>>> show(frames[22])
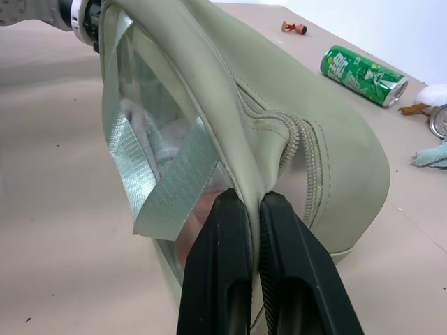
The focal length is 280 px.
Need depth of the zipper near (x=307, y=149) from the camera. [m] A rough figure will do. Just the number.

0.10

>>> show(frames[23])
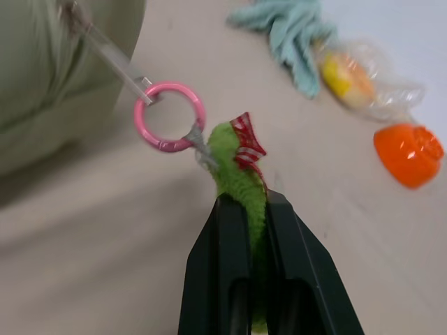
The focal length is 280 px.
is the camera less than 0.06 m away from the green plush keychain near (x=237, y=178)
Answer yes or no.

No.

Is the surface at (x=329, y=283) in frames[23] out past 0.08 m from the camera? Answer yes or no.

No.

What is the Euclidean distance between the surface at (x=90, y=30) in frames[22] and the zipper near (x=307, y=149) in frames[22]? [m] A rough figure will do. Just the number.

0.30

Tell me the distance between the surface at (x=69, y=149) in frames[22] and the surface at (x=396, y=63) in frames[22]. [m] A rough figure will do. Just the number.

0.70

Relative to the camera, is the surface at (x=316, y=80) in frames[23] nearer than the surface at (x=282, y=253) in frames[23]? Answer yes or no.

No.

